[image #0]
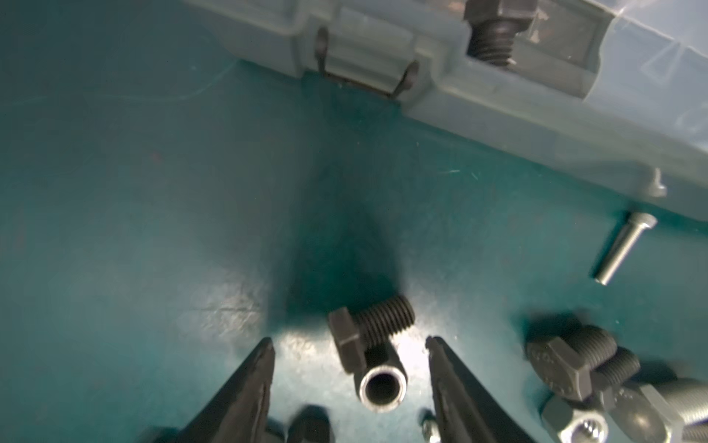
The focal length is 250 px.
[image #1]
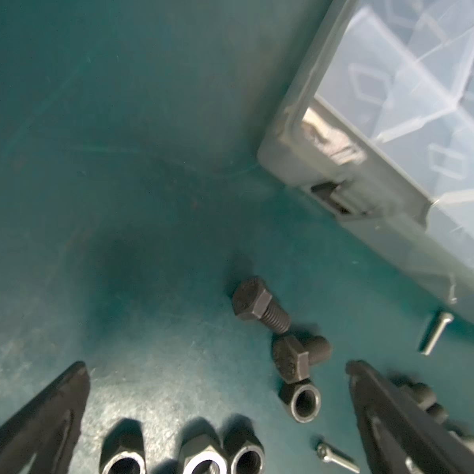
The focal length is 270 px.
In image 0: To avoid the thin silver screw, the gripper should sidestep left.
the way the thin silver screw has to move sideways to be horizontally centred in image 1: left.
